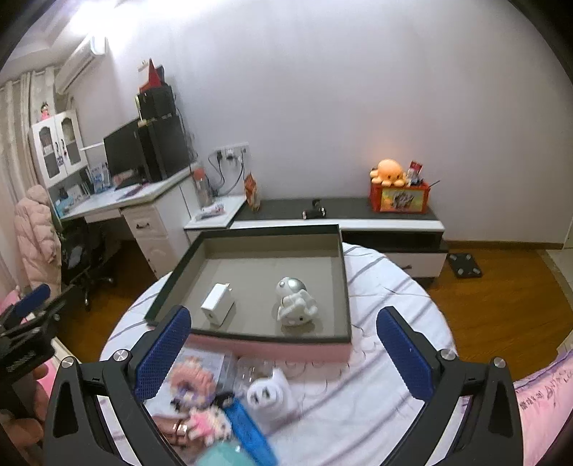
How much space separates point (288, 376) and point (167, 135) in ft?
4.49

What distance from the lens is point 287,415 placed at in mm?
180

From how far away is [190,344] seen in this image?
0.814 ft

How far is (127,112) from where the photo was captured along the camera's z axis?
1.25m

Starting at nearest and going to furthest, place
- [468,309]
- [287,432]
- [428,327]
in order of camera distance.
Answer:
[287,432]
[428,327]
[468,309]

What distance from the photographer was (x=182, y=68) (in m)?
1.04

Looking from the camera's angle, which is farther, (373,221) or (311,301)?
(373,221)

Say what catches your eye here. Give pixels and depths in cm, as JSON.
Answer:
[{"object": "striped cloth", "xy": [377, 405], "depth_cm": 17.7}, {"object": "pink beaded toy", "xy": [194, 382], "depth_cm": 18.1}, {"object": "white box", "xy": [216, 305], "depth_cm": 29.4}, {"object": "tray", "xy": [250, 335], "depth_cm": 22.7}, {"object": "white plug", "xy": [266, 395], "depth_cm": 17.2}]

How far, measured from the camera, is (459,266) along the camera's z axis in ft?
3.95

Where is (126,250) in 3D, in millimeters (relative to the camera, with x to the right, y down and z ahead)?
(-1783, 167, 2005)

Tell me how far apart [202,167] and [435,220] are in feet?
4.77

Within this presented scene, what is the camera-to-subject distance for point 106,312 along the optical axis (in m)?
1.25

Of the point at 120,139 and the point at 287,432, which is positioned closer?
the point at 287,432

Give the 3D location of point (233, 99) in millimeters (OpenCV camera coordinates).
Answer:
(-314, -819, 1153)

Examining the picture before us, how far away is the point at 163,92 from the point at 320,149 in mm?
1040

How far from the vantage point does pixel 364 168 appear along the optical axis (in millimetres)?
1261

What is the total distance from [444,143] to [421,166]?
0.24 m

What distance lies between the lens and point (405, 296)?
0.30 metres
